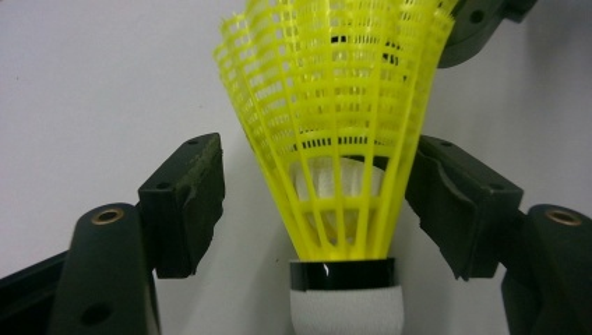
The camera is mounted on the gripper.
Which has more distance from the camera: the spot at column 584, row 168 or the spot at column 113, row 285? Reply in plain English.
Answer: The spot at column 584, row 168 is more distant.
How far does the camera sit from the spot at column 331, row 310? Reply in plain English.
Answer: About 6.6 centimeters from the camera.
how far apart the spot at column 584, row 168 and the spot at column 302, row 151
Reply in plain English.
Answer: Around 13.0 centimeters, point to point.
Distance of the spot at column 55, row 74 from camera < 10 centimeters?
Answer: Nope.
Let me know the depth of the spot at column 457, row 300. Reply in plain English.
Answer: It's roughly 10.5 centimeters from the lens.
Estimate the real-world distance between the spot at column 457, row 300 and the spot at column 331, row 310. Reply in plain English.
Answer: It's about 6.3 centimeters.
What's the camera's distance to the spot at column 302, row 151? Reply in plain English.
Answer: I'd say 7.6 centimeters.
